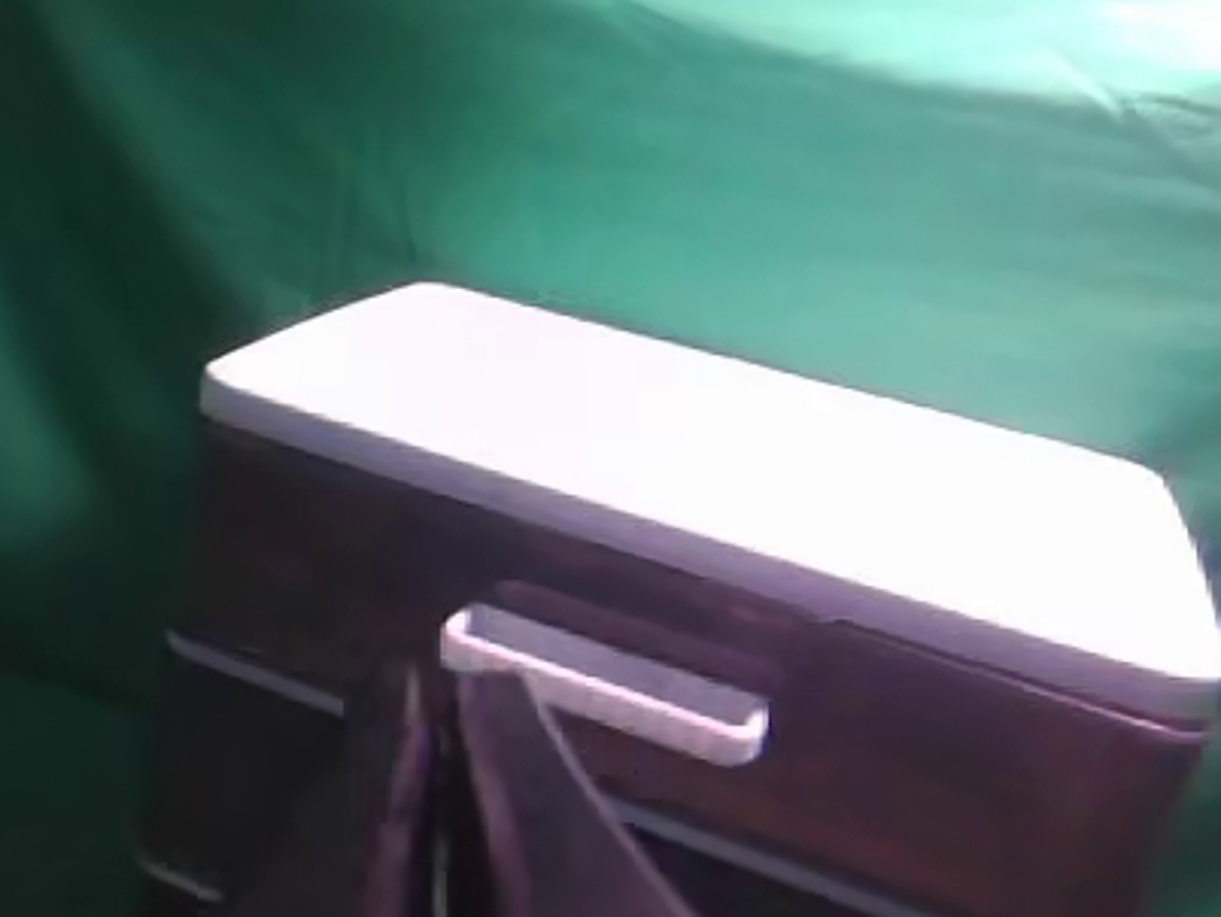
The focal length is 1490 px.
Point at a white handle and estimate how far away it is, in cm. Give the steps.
Location: (654, 702)
Opposite edges: (443, 630), (760, 737)
Apparent size = √((760 − 443)² + (737 − 630)²) = 335 px
Physical size ≈ 10.0 cm
Depth = focal length × physical size ÷ apparent size = 1490 × 10.0 ÷ 335 = 44.5 cm
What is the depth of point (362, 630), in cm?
51.2
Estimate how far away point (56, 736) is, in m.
0.829
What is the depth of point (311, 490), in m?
0.509
